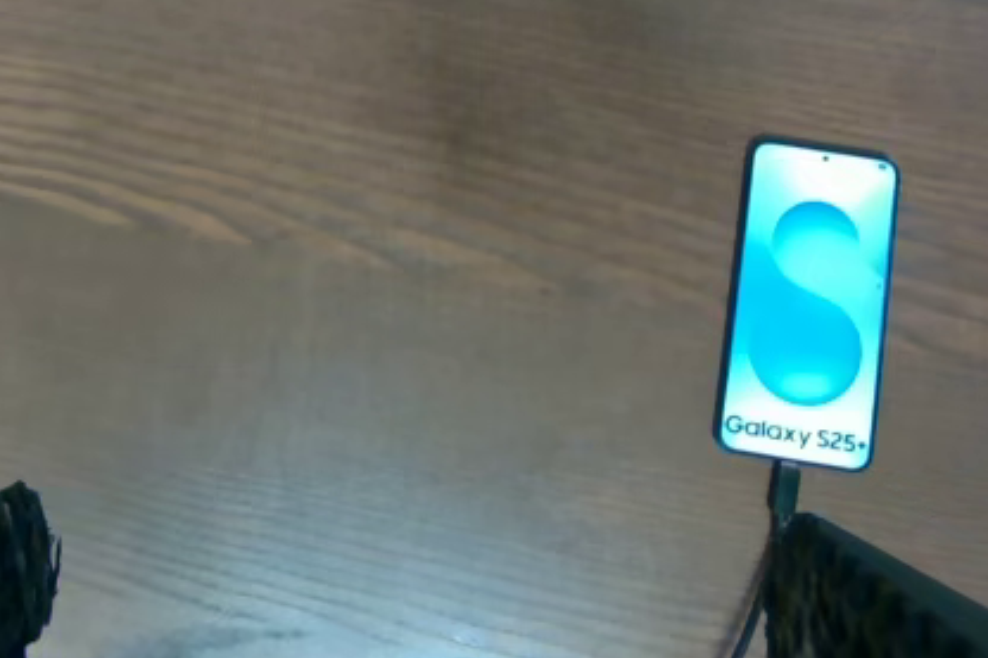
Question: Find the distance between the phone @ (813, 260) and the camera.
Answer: about 38.0 cm

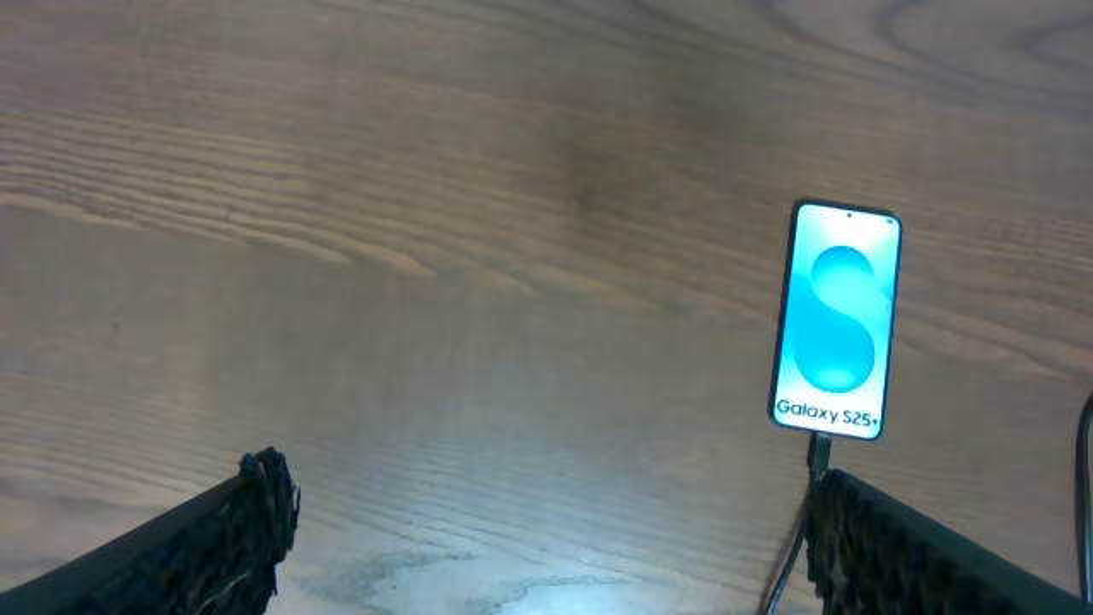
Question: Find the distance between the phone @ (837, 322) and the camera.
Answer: about 37.7 cm

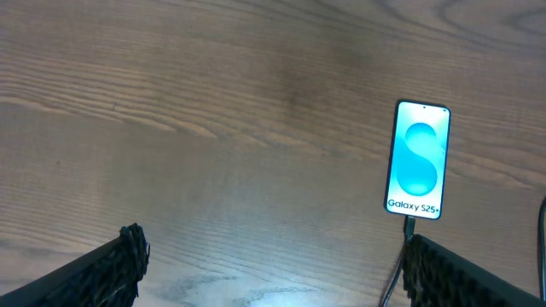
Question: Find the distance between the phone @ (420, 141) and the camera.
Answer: about 38.0 cm

